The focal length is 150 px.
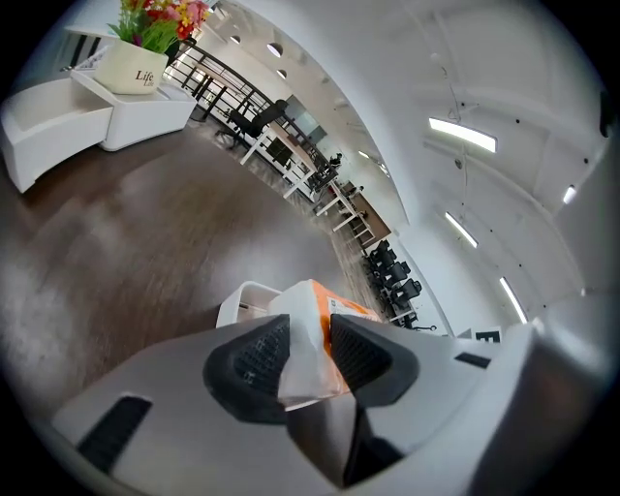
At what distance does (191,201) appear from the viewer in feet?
0.673

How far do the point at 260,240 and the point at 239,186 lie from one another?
169 millimetres

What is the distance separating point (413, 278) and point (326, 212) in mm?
3532

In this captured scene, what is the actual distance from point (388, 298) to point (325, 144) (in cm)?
620.2

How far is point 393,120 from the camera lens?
7.979ft

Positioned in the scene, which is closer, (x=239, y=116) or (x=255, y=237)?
(x=255, y=237)

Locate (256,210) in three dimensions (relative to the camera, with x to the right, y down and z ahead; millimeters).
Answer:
(-131, -86, 345)

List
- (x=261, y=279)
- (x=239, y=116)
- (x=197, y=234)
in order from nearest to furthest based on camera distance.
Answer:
(x=197, y=234)
(x=261, y=279)
(x=239, y=116)

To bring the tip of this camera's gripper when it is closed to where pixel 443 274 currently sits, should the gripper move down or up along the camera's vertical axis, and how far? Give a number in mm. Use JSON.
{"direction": "down", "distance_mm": 858}

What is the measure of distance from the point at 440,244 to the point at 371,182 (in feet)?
11.392

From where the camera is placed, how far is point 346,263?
314.0cm

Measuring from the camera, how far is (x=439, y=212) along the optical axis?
400.7cm

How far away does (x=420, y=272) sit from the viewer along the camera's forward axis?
402.3cm

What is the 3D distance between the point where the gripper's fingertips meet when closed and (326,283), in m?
0.311

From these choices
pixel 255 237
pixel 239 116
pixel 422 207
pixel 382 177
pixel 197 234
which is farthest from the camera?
pixel 382 177

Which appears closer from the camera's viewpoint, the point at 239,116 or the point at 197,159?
the point at 197,159

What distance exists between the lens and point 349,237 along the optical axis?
4785 millimetres

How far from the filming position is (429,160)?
2.965 metres

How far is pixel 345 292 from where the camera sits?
0.476 meters

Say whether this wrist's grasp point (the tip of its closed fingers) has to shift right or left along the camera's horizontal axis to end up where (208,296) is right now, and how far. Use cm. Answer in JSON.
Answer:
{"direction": "left", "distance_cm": 13.4}

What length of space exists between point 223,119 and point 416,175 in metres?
4.989

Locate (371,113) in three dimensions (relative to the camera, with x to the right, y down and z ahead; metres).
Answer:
(1.318, -2.799, 2.350)

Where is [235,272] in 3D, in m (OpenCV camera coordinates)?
(-0.114, 0.042, 0.211)

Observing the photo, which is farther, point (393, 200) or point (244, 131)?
point (393, 200)

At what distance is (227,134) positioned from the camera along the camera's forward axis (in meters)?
1.903

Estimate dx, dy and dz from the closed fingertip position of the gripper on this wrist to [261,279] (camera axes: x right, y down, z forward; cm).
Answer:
(-9.2, 0.6, 13.3)

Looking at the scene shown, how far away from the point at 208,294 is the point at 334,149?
22.118ft
